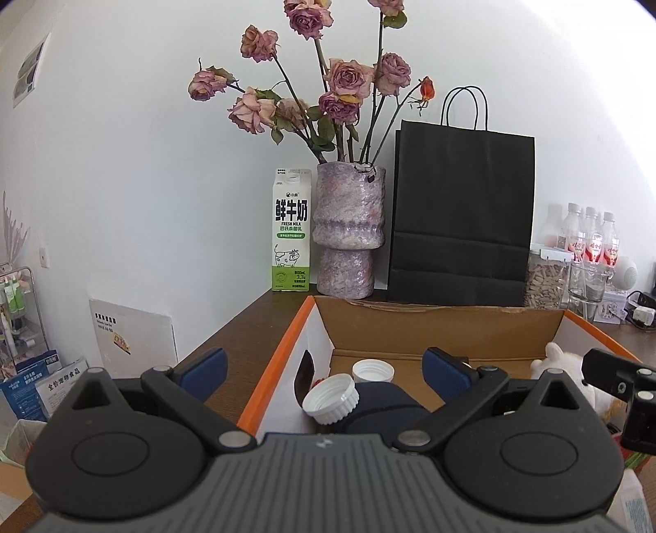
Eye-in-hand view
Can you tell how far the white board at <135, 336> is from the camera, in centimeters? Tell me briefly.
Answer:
The camera sees the white board at <135, 336> at a depth of 84.4 centimeters.
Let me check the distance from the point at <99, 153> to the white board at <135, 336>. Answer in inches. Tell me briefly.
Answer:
Going straight from the point at <99, 153> to the white board at <135, 336> covers 24.1 inches.
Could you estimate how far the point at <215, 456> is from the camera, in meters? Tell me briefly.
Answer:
The camera sees the point at <215, 456> at a depth of 0.053 meters.
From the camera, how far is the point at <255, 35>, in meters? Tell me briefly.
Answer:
The point at <255, 35> appears at a camera distance of 0.383 meters.
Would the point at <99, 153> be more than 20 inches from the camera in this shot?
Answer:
yes
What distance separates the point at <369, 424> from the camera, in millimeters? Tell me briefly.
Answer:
Measured from the camera, the point at <369, 424> is 183 millimeters away.
